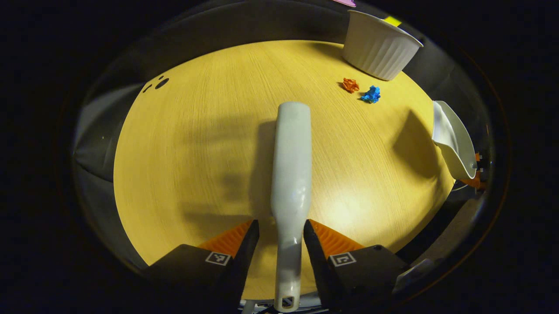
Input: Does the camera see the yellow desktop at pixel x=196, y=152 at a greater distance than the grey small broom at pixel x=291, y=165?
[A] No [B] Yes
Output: B
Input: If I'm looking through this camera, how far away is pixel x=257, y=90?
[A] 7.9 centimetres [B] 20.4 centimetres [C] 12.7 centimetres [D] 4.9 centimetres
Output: B
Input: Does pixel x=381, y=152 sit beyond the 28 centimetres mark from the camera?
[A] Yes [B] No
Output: B
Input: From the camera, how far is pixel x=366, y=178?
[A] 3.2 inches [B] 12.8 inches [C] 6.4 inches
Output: C
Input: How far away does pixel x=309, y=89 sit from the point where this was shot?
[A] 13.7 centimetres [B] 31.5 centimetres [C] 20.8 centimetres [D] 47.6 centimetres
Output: C
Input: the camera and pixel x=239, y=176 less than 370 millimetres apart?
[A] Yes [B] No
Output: A
